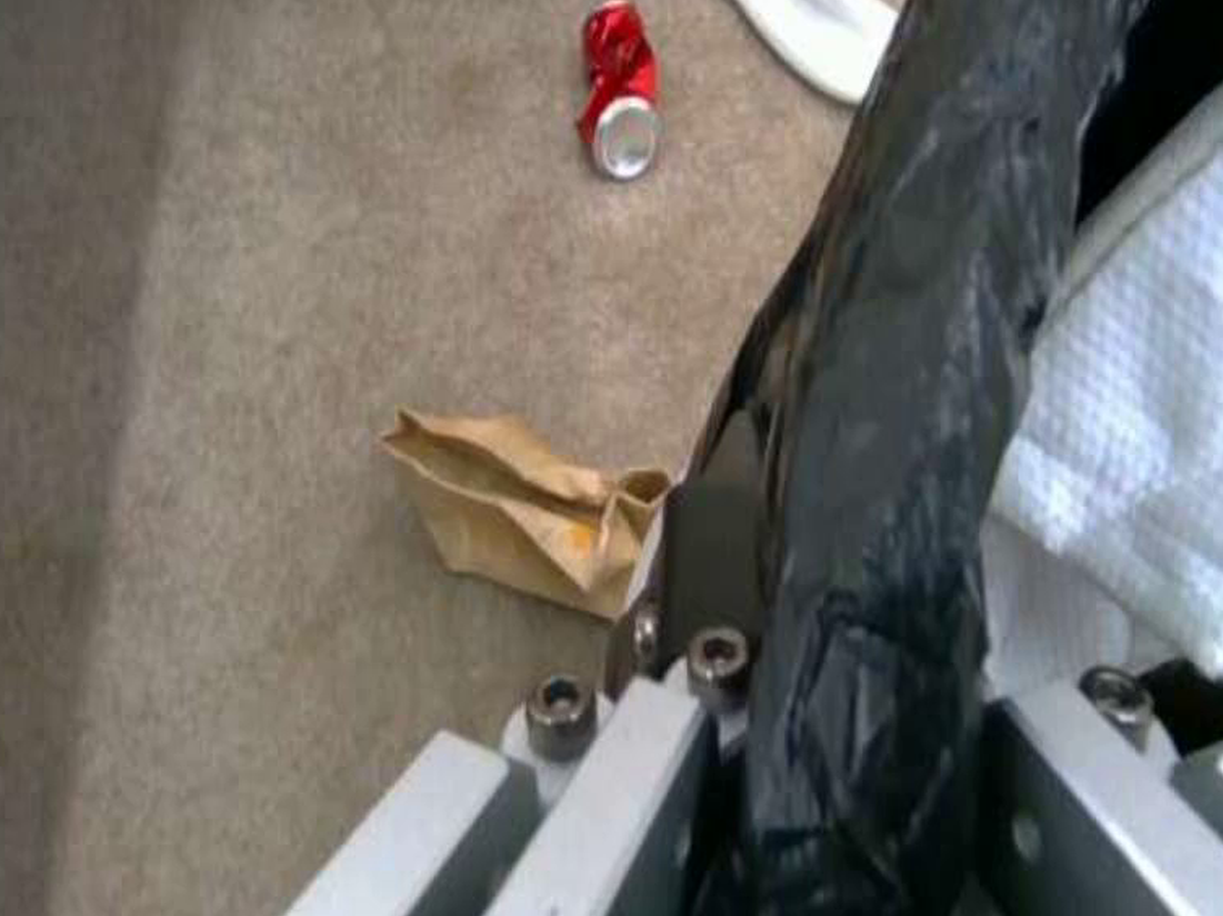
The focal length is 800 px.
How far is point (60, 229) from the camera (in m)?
0.587
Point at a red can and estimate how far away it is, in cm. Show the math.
Position in the image: (622, 124)
Edge pixels: (592, 90), (656, 90)
Span in the image = 656 - 592 = 64 px
True span ≈ 5.3 cm
Distance = focal length · true span / span in the image = 800 · 5.3 / 64 = 66.2 cm
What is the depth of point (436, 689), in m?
0.484
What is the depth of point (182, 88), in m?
0.646
